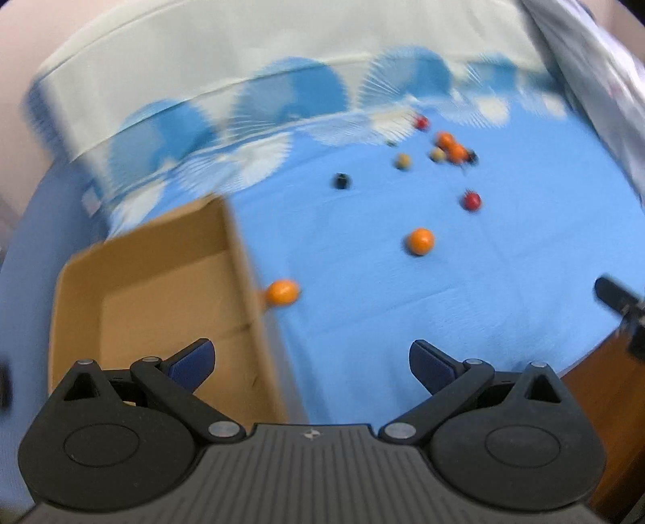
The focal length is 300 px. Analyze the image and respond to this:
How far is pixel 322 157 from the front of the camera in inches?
21.31

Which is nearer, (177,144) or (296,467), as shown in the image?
(296,467)

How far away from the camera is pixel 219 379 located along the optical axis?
31.4 centimetres

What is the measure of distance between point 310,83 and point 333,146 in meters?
0.154

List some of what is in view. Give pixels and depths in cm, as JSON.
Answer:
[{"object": "orange", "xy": [283, 292], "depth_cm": 37.7}, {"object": "open cardboard box", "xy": [169, 306], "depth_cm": 37.5}, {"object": "dark fruit", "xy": [342, 181], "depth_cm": 48.1}, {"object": "blue sheet", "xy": [362, 315], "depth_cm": 36.4}, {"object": "red fruit", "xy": [470, 200], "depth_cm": 42.4}]

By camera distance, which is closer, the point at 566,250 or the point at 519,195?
the point at 566,250

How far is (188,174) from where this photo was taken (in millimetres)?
577

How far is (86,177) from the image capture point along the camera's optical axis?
498mm

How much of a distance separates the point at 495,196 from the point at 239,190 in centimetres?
45.9

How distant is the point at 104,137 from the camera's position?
1.528 feet

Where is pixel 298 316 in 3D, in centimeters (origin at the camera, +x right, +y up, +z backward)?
(-2.1, -5.8, -37.6)

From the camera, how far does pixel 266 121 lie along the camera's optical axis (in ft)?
1.875

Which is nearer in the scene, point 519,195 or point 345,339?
point 345,339

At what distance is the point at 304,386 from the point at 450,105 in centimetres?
70.5

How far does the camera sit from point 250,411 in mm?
289

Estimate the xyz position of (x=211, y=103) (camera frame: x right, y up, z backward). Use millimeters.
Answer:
(-206, 334, -509)

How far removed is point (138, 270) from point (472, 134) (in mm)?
688

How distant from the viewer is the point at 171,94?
47.2 cm
